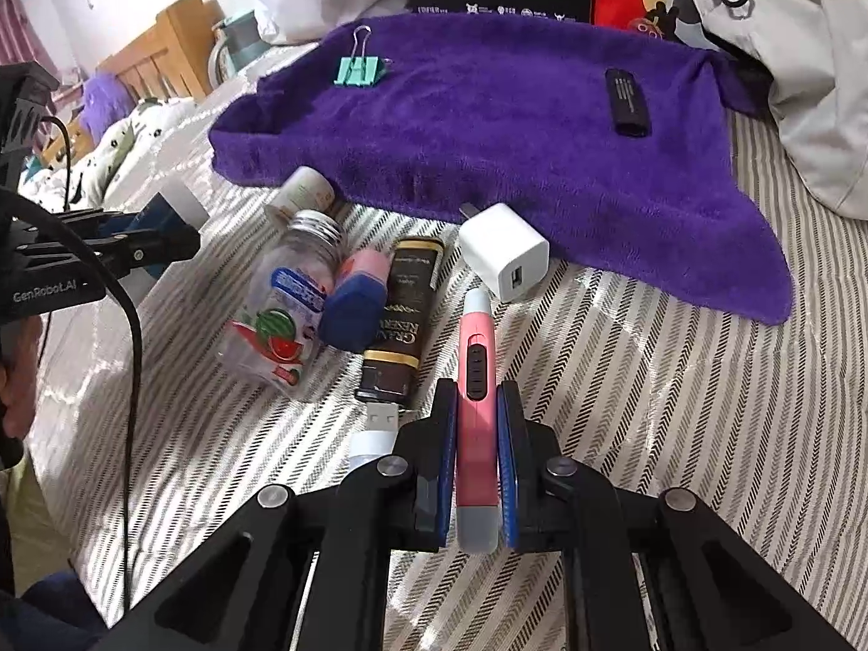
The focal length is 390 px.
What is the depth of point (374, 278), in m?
0.145
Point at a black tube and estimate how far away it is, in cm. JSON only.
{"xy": [399, 317], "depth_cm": 15.3}
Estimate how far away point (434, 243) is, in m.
0.173
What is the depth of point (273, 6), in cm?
33.3
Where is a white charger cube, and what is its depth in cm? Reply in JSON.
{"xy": [504, 252], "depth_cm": 14.6}
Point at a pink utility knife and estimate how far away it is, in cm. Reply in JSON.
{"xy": [476, 368], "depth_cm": 11.5}
